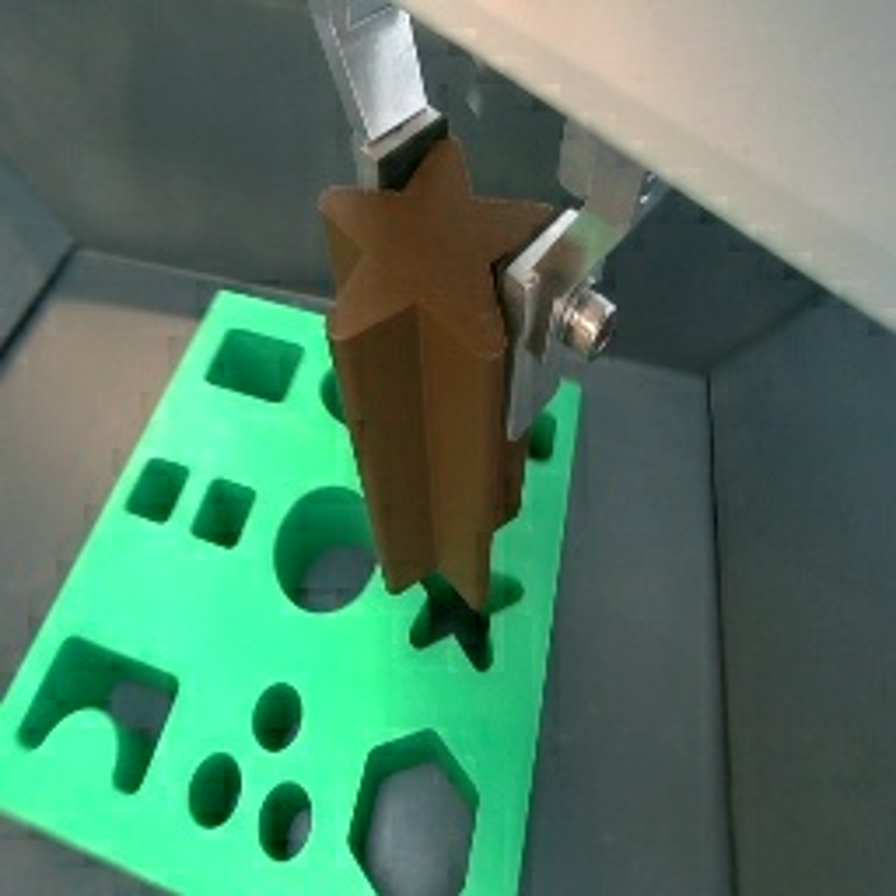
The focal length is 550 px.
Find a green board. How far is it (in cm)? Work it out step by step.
Pixel: (271, 705)
Edges: (71, 576), (546, 637)
Size in the image = √((546 − 71)² + (637 − 576)²) = 479 px
Actual size ≈ 22.9 cm
Distance from the camera = focal length × actual size / size in the image = 550 × 22.9 / 479 = 26.3 cm
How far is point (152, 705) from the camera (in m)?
0.280
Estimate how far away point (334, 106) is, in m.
0.340
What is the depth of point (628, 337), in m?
0.377
